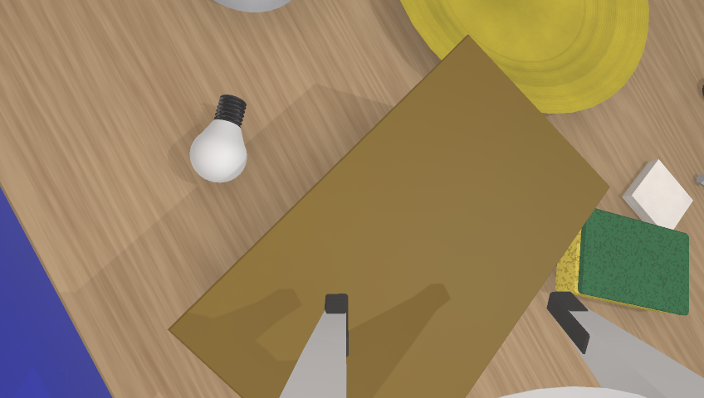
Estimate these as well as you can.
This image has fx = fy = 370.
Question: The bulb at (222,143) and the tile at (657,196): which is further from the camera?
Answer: The tile is deeper.

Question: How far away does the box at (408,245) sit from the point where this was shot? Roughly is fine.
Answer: The box at (408,245) sits about 6 in away.

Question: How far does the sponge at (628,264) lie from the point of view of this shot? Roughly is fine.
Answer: Depth: 11 in.

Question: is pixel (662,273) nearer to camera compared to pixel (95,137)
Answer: no

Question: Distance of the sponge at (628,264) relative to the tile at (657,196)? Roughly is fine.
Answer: Somewhere around 3 in.

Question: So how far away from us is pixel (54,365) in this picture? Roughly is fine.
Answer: Its depth is about 14 in.

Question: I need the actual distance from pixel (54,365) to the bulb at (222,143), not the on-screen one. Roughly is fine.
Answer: 13 in or so.

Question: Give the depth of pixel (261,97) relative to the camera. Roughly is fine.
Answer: 10 in.

